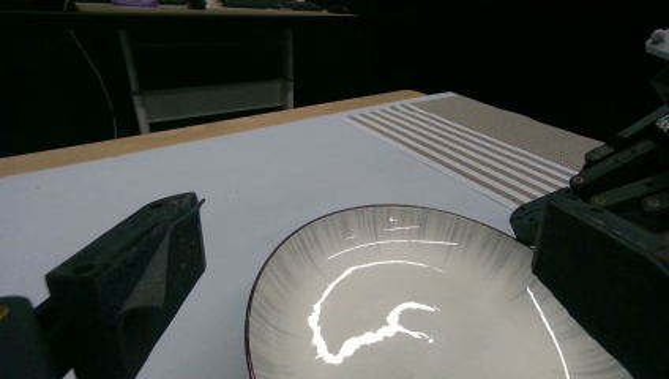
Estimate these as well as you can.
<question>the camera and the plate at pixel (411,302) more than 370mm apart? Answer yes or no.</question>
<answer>no</answer>
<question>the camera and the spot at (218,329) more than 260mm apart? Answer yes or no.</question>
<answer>no</answer>
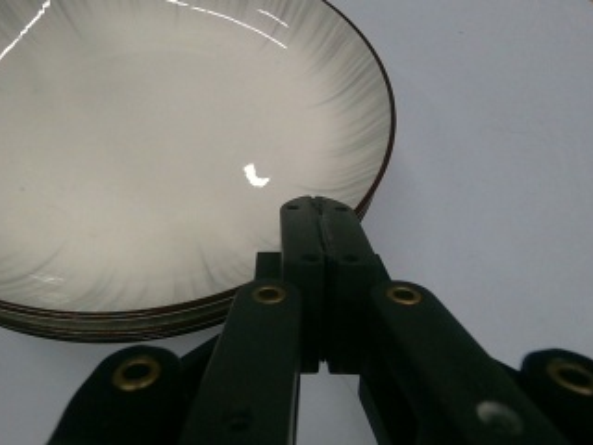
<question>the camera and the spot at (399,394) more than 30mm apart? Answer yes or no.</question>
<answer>yes</answer>
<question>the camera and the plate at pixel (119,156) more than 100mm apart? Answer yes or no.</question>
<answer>yes</answer>
